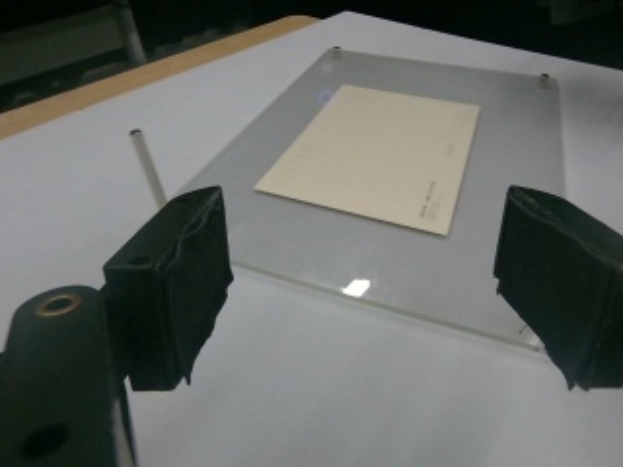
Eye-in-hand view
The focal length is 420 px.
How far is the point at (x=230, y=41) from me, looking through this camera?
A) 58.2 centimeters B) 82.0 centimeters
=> A)
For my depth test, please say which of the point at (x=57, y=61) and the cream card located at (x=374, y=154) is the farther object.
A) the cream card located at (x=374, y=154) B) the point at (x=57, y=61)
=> B)
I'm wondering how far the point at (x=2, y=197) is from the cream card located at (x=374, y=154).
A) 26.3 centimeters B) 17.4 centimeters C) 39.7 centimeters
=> A)
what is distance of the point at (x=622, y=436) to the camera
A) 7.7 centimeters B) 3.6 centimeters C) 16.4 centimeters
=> C)
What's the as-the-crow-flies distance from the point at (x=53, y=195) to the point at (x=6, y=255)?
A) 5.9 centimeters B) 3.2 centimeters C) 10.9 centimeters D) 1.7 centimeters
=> A)
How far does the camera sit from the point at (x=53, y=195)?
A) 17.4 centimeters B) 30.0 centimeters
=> B)
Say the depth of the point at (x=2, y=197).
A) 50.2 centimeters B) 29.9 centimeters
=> B)
